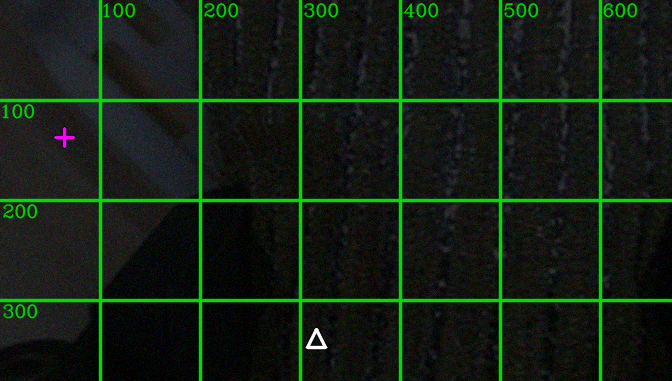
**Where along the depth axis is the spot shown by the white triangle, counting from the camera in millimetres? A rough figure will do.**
Estimated at 85 mm.

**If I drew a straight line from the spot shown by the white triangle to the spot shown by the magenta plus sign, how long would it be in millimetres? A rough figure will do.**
It comes to 76 mm.

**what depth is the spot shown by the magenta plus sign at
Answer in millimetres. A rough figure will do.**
The camera is 135 mm from the spot shown by the magenta plus sign.

